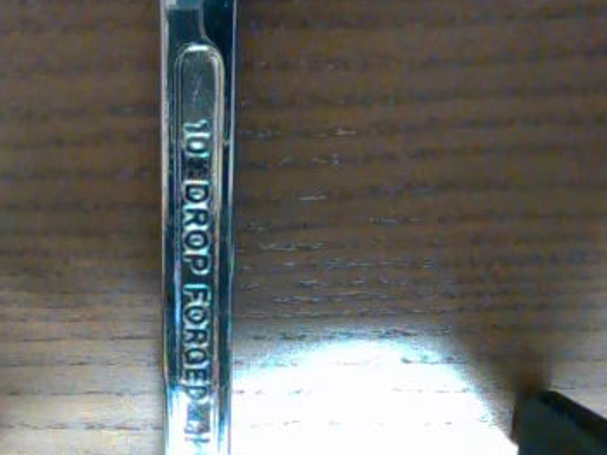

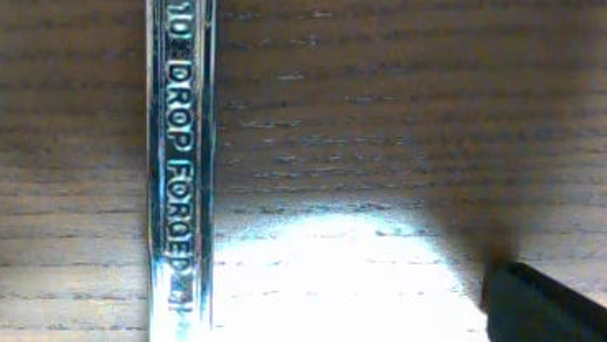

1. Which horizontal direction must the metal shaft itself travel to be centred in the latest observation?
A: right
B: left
A
